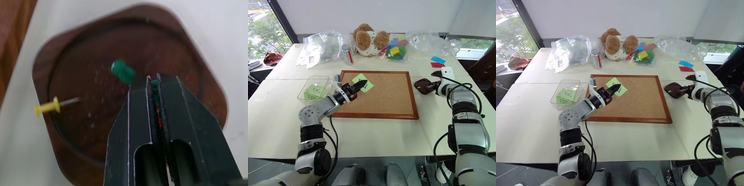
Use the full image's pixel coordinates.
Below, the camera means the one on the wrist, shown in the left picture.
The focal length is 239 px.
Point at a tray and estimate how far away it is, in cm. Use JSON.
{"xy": [90, 53], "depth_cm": 14.0}
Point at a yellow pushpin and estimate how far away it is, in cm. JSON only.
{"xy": [50, 107], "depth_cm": 12.2}
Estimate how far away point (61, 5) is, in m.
0.157
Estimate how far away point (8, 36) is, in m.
0.140
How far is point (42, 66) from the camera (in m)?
0.134
